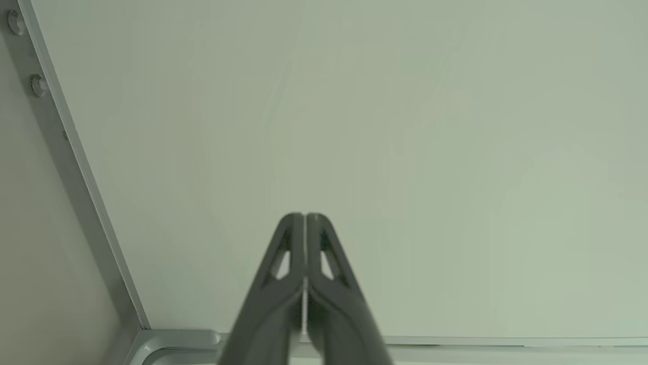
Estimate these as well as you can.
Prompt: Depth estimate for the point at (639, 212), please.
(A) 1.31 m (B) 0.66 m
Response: B

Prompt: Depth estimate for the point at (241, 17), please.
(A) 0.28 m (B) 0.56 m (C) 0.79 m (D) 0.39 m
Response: B

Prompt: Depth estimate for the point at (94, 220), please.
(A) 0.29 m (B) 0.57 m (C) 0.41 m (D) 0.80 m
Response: D

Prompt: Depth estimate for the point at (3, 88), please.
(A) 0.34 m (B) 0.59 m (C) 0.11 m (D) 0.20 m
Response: B

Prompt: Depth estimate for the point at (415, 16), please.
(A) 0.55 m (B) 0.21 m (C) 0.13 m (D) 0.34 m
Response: A

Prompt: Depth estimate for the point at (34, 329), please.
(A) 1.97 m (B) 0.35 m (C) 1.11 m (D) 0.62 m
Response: D

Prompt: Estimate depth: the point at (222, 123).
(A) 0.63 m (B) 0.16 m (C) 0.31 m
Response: A

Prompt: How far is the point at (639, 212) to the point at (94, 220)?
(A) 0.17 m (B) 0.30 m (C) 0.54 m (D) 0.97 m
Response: D

